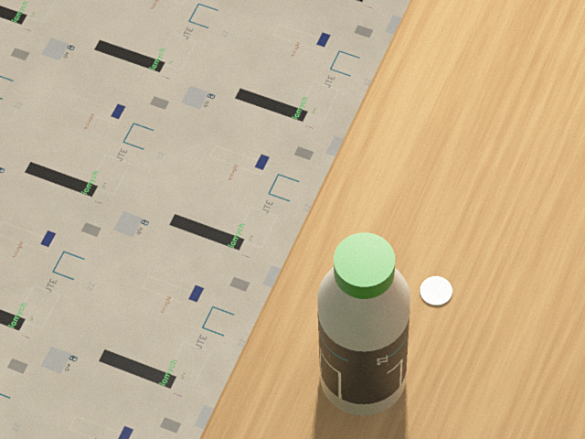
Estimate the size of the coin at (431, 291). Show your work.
True span ≈ 1.8 cm
Endpoints: (420, 291), (452, 291)
Span in the image = 452 - 420 = 32 px
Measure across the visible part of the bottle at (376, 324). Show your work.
True span ≈ 4.6 cm
Endpoints: (318, 324), (409, 324)
Span in the image = 409 - 318 = 91 px
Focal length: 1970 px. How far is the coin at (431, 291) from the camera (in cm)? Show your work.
Distance from the camera = focal length · true span / span in the image = 1970 · 1.8 / 32 = 110.8 cm
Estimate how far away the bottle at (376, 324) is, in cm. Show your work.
Distance from the camera = focal length · true span / span in the image = 1970 · 4.6 / 91 = 99.6 cm
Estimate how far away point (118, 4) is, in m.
2.055
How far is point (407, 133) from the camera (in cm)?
115.1
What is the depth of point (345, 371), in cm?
102.1
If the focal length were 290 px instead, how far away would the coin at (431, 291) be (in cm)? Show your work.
Distance from the camera = focal length · true span / span in the image = 290 · 1.8 / 32 = 16.3 cm
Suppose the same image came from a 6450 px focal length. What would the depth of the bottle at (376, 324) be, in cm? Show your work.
Distance from the camera = focal length · true span / span in the image = 6450 · 4.6 / 91 = 326.0 cm
